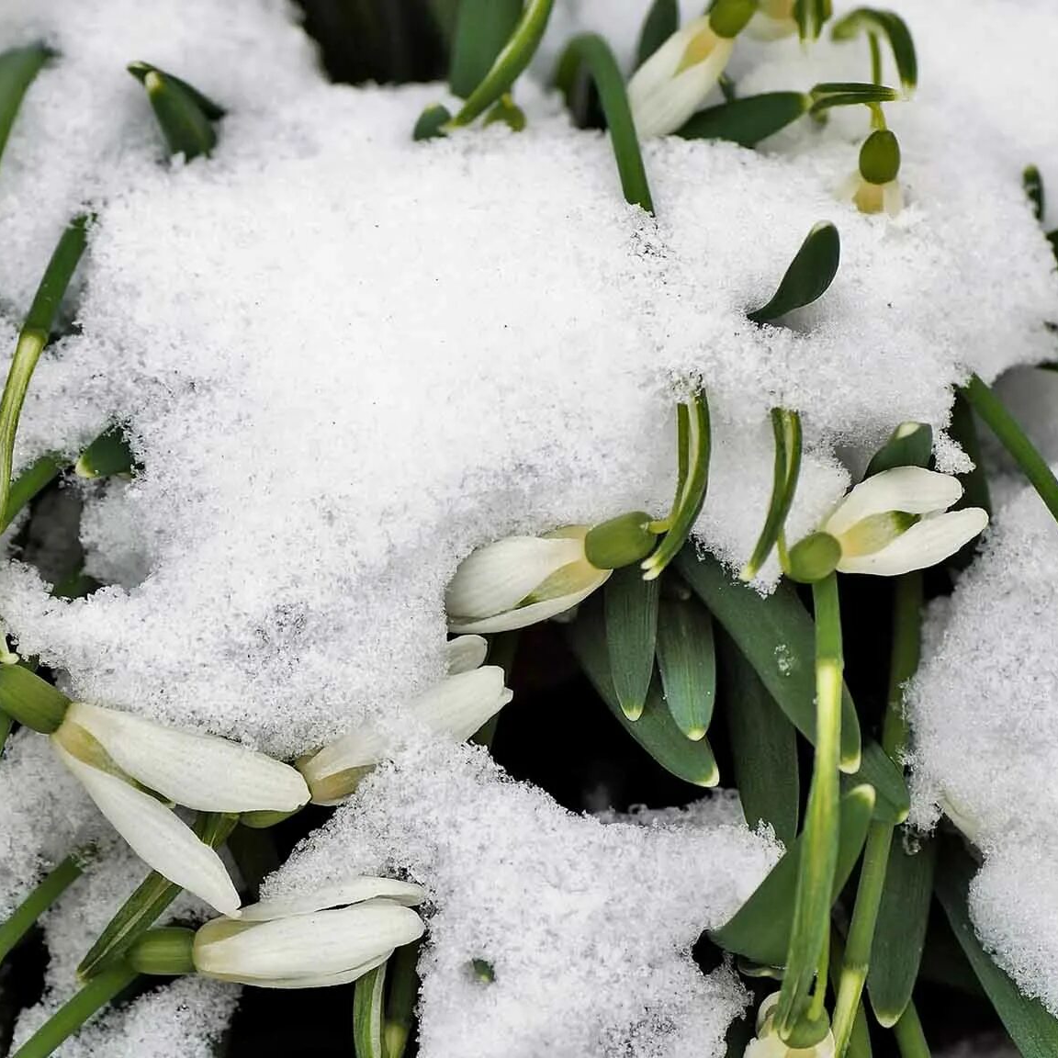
The z-distance from the camera to the green stem at pixel 818,819 is 17 cm.
Taking depth into account, the white snowdrop petal at pixel 192,765 and the green stem at pixel 818,819 are 5 cm apart.
Of the two, point 1001,290 and the snow dusted flower bud at pixel 172,776, the farther is point 1001,290.
Point 388,430 appears at a camera distance of 20 cm.
Looking through the camera, the white snowdrop petal at pixel 192,765 is about 18 cm away.
From the viewpoint of this photo, point 337,349 is 20 cm away.
